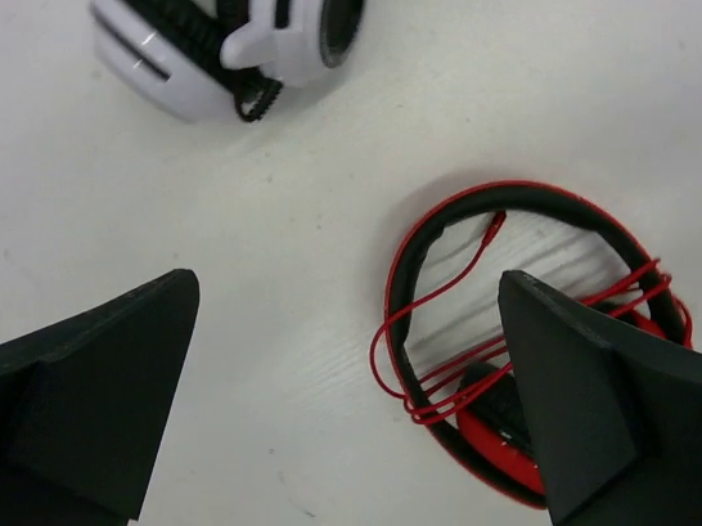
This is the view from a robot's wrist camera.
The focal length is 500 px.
(1) Measure the gap from the fingertips to the headphones located at (536, 196). (in mm) No need to be exact. Tell me briefly.
Solution: The headphones located at (536, 196) is 179 mm away.
